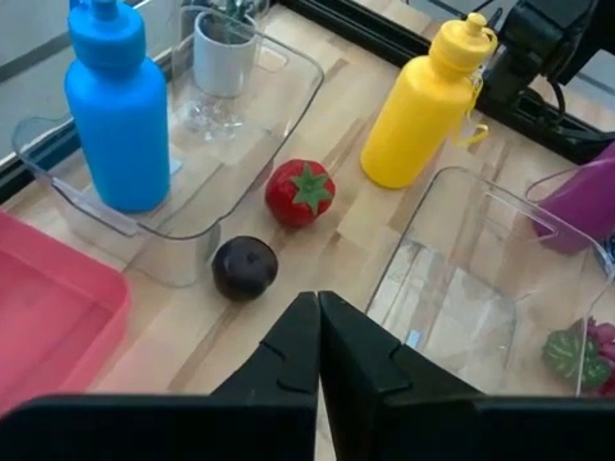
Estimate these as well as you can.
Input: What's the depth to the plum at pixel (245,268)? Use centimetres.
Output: 34.6 cm or so.
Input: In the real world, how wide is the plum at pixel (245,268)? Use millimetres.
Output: 57 mm, roughly.
